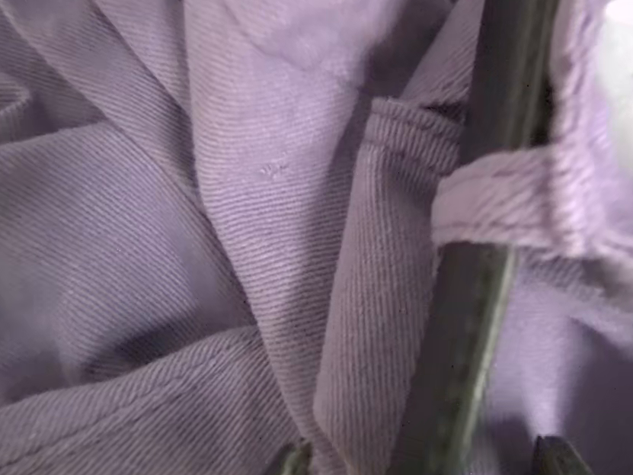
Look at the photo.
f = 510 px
Input: Tell me if the spot at [260, 120] is beyond 3 inches from the camera.
Output: Yes.
Input: Tell me if the spot at [320, 458] is beyond 7.1 inches from the camera.
Output: No.
Input: Tell me if the spot at [303, 300] is beyond 8 inches from the camera.
Output: No.
